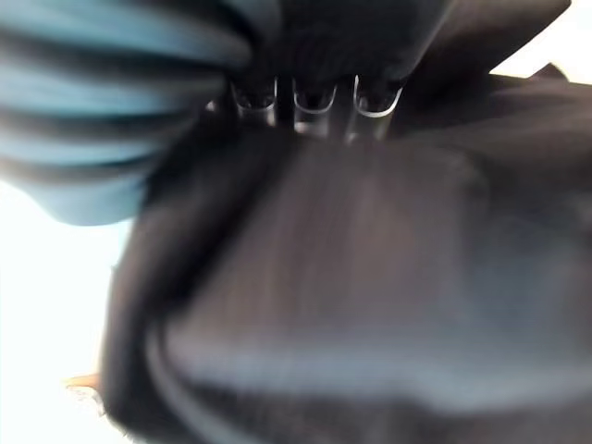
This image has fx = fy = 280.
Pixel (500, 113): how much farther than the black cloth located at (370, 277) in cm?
3.2
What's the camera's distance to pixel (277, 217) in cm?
7.0
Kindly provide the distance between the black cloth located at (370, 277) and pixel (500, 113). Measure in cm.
8.1
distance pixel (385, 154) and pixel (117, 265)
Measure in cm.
7.5
